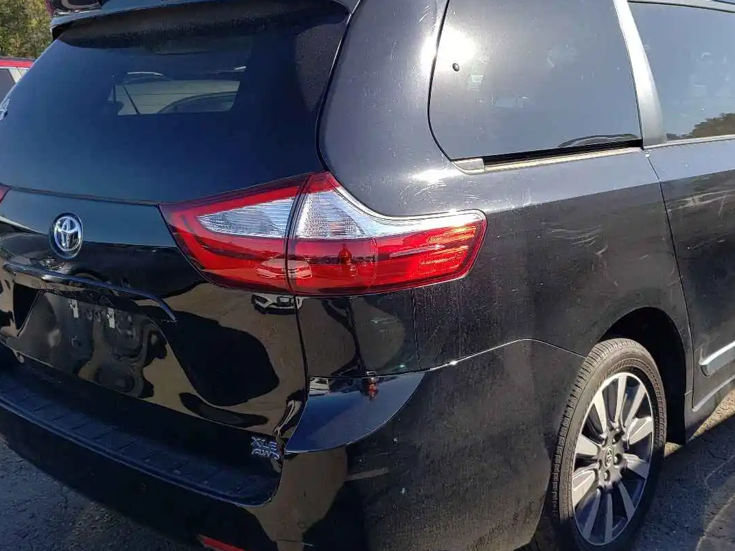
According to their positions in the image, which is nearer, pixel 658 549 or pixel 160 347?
pixel 160 347

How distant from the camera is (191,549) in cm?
224

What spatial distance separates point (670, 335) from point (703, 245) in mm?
361

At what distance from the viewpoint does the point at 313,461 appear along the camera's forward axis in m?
1.93

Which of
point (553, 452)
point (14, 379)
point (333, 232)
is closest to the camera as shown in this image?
point (333, 232)

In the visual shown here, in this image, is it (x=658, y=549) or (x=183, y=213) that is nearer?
(x=183, y=213)

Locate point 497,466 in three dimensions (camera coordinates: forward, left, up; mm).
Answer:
(2178, -346, -510)

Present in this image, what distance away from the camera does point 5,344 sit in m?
2.83

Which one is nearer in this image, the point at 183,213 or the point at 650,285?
the point at 183,213

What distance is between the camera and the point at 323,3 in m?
2.14

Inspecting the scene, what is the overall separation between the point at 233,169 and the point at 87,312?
685 millimetres

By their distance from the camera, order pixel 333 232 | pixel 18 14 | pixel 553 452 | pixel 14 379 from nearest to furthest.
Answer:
pixel 333 232 < pixel 553 452 < pixel 14 379 < pixel 18 14

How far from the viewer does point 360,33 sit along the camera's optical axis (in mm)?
2080

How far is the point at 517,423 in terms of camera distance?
221cm

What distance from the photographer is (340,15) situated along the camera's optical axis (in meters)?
2.11

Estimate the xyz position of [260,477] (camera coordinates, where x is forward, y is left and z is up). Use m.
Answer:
(2.08, 0.26, -0.50)

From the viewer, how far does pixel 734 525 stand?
2.98 m

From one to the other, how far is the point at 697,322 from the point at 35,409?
227cm

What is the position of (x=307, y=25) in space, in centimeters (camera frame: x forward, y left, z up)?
(213, 15, 64)

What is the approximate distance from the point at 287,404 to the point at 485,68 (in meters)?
1.06

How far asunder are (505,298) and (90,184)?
1169 mm

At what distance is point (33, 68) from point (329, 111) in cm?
146

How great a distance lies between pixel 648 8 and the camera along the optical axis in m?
3.02
